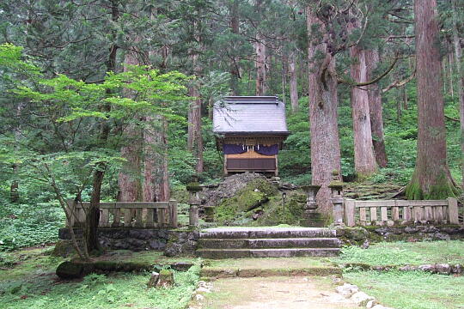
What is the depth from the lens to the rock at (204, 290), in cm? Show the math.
Opposite edges: (196, 289), (210, 291)
Physical size across the line of sight ~ 19.1 cm
Size in pixels = sqrt((210 - 196)**2 + (291 - 289)**2) = 14 px
Focal length ~ 390 px
Distance from the camera = focal length * physical size / size in pixels = 390 * 19.1 / 14 = 532.1 cm
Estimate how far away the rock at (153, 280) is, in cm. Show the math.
Opposite edges: (156, 272), (150, 288)
Physical size across the line of sight ~ 26.8 cm
Size in pixels = sqrt((156 - 150)**2 + (288 - 272)**2) = 17 px
Distance from the camera = focal length * physical size / size in pixels = 390 * 26.8 / 17 = 614.8 cm
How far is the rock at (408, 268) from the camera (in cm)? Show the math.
Opposite edges: (398, 268), (418, 268)
Physical size across the line of sight ~ 33.8 cm
Size in pixels = 418 - 398 = 20 px
Distance from the camera = focal length * physical size / size in pixels = 390 * 33.8 / 20 = 659.1 cm
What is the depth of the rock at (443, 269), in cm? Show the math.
Opposite edges: (435, 269), (451, 269)
Physical size across the line of sight ~ 26.6 cm
Size in pixels = 451 - 435 = 16 px
Distance from the camera = focal length * physical size / size in pixels = 390 * 26.6 / 16 = 648.4 cm
